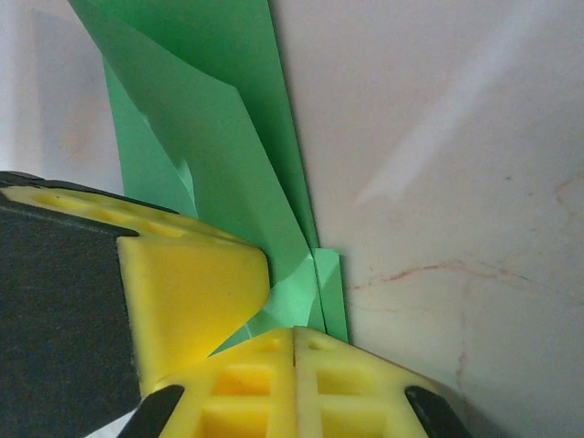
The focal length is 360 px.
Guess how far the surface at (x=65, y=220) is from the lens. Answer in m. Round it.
0.07 m.
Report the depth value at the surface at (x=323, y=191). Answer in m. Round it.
0.09 m.
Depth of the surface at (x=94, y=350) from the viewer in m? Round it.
0.07 m.
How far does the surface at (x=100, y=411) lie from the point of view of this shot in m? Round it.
0.07 m.
